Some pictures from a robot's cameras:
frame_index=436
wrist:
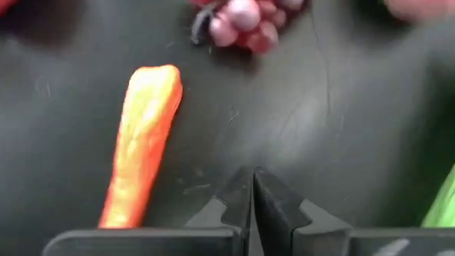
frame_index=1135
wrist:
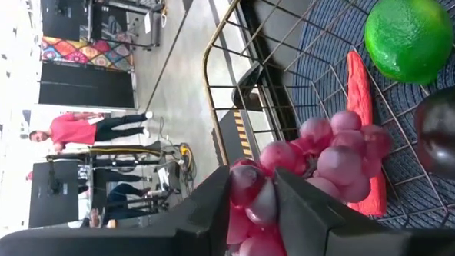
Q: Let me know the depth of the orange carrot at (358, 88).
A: Its depth is about 215 mm.
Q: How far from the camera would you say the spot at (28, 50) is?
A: 3714 mm from the camera.
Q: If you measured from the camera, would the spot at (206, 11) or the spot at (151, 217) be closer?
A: The spot at (206, 11) is closer.
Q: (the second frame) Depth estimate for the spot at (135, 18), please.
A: Roughly 3794 mm from the viewpoint.
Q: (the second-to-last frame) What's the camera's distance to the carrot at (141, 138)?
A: It's 146 mm away.
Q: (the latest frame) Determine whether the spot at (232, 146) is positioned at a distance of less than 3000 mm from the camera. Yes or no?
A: yes
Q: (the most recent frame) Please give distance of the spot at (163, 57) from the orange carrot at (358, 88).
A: Around 3456 mm, point to point.
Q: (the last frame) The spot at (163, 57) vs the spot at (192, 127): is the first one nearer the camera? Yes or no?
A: no
